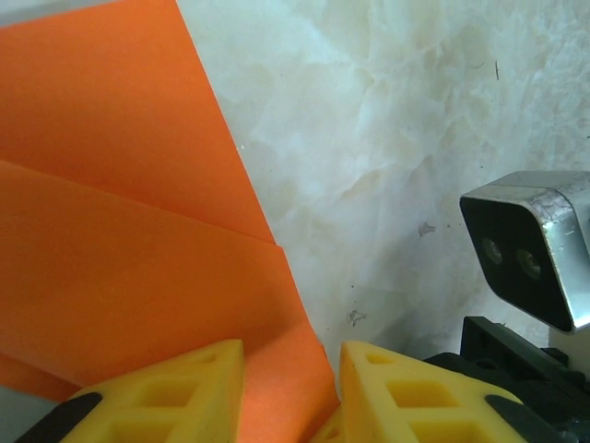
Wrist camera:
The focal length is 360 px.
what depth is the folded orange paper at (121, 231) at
It's roughly 6.7 cm from the lens.
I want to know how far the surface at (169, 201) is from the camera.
The depth is 7.5 cm.
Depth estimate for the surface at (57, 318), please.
6.3 cm from the camera.
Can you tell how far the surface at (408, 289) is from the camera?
I'd say 15.1 cm.
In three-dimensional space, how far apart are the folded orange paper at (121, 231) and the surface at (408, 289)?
Straight line: 11.9 cm.
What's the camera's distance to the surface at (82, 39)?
Looks like 6.1 cm.
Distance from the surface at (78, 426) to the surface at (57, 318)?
Roughly 1.9 cm.
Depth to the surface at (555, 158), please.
I'd say 27.6 cm.
